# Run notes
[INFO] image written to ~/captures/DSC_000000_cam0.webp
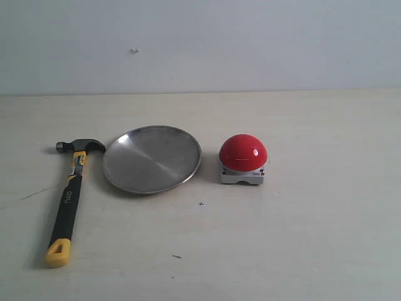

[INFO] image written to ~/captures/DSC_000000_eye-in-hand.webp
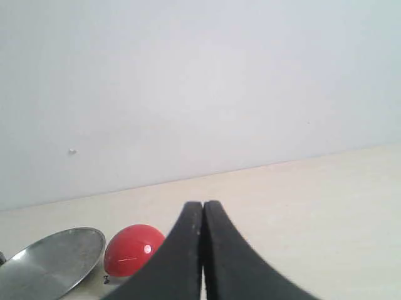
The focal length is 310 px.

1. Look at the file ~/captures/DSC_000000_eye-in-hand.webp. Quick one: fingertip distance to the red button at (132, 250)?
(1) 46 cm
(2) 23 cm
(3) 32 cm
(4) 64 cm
3
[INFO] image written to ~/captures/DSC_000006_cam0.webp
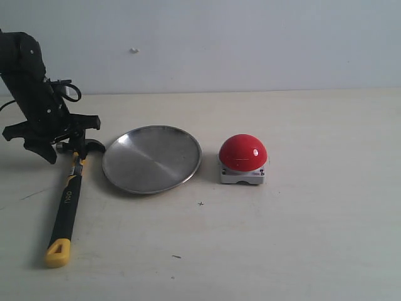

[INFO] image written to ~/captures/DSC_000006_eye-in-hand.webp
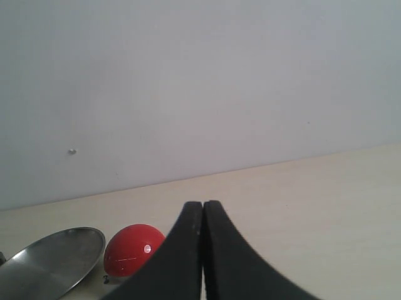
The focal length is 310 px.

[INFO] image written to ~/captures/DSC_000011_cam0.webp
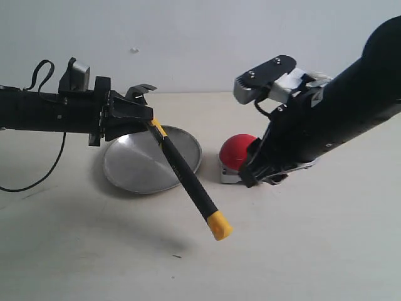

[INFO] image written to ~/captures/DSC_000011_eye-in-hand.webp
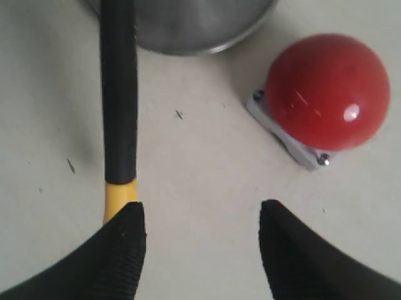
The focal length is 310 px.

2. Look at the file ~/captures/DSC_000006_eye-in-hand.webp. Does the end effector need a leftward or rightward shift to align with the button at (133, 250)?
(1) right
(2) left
2
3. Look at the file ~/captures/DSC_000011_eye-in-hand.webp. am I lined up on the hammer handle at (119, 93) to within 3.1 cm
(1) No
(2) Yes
1
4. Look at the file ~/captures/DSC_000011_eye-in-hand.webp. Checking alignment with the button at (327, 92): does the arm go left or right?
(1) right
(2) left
1
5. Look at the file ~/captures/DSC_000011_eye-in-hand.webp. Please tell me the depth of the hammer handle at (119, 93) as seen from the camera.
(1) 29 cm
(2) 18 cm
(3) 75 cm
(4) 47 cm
2
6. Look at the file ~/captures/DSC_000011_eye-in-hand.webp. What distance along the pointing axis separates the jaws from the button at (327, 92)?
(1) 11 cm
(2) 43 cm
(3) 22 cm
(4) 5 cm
1
